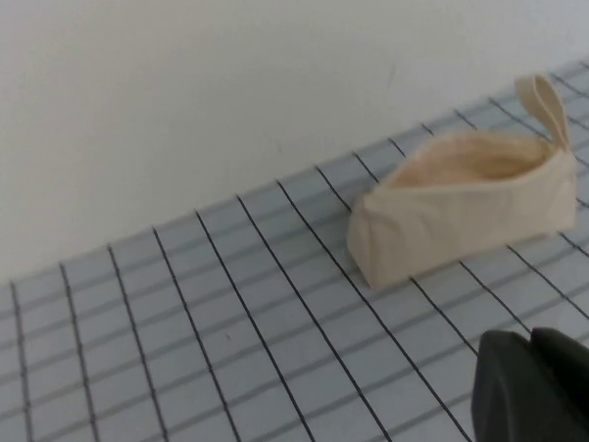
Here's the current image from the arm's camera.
If I'm looking through this camera, how far away is point column 75, row 263? Answer in metres. Just the number.
0.620
Give the depth of point column 21, row 306 relative to the camera. Answer in metres. Just the number.
0.582
Distance of point column 369, row 370 from the lens? Answer in metres. Just the number.
0.476
